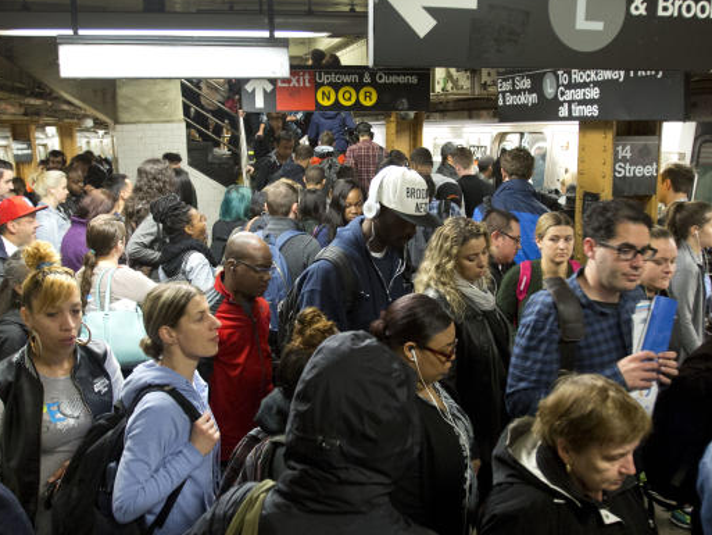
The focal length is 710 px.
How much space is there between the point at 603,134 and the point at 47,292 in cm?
504

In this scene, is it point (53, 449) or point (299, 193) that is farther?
point (299, 193)

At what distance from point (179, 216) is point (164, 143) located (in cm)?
809

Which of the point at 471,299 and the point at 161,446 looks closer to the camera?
the point at 161,446

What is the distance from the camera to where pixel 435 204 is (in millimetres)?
7135

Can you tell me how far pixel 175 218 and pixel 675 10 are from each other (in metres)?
3.20

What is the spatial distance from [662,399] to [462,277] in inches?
44.1

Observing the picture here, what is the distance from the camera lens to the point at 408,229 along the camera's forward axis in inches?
157

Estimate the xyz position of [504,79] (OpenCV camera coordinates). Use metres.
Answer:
(1.44, -1.81, 6.98)

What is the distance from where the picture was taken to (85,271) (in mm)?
4153

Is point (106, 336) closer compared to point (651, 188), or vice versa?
point (106, 336)

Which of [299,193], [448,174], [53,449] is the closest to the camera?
[53,449]

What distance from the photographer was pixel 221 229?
22.9 feet

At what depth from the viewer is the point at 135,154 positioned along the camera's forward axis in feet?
40.5

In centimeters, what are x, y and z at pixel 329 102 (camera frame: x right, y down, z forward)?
(-31, -193, 842)

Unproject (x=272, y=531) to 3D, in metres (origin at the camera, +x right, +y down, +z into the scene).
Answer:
(-0.18, 0.57, 1.51)

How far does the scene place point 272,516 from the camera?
1528 millimetres

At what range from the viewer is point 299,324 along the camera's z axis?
308 centimetres

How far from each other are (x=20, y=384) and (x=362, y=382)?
1.77 m

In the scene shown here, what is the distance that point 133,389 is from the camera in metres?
2.40

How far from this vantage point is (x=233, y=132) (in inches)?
592

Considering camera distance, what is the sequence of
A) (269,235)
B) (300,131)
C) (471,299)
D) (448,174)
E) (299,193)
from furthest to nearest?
(300,131) > (448,174) > (299,193) > (269,235) > (471,299)

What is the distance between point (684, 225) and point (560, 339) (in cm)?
194
